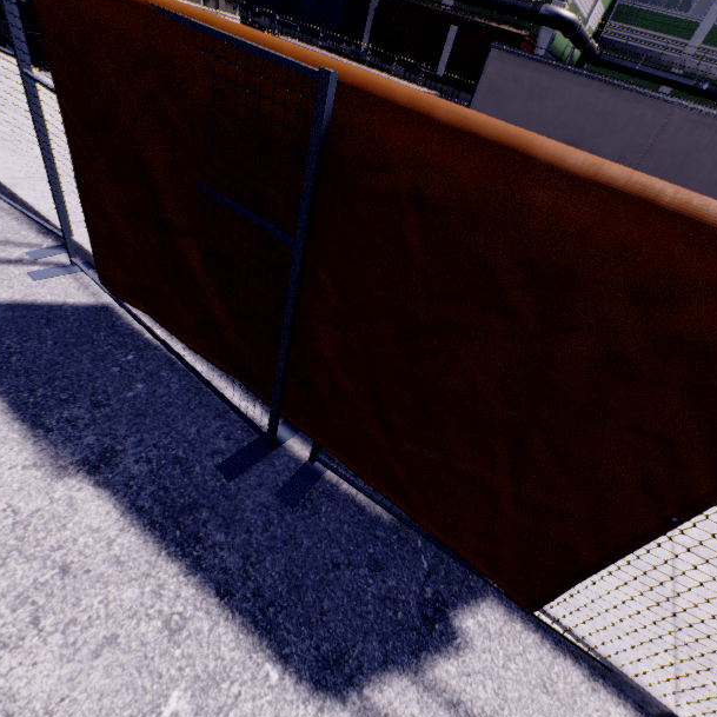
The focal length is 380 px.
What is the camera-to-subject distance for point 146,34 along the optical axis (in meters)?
1.81

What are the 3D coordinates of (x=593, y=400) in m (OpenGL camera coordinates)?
(0.89, -0.16, -1.40)

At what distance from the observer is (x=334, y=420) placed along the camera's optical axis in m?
2.30

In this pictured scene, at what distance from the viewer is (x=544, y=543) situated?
1.79 metres

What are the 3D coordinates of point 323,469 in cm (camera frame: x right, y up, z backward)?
(-25, -81, -276)

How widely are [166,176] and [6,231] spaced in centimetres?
315

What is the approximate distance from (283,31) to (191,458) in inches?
1622

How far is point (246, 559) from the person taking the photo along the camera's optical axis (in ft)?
7.19

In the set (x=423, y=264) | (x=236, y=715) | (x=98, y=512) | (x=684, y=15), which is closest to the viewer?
(x=423, y=264)

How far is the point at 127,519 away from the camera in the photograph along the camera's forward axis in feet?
7.24

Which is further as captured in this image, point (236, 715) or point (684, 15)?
point (684, 15)

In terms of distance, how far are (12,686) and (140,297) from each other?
2.32m

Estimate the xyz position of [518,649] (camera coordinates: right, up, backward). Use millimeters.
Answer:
(942, -1707, -2169)

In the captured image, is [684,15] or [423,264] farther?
[684,15]

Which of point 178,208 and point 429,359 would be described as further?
point 178,208

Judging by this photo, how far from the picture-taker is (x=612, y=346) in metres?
1.29

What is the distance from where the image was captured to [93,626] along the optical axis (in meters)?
1.82

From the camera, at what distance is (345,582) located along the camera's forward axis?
222 centimetres

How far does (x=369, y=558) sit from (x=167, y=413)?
5.77 feet

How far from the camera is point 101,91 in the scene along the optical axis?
7.04 feet

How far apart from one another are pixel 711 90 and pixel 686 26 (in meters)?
6.39

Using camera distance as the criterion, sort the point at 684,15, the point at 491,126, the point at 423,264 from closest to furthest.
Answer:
the point at 491,126, the point at 423,264, the point at 684,15

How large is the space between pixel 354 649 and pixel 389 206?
2.21 m
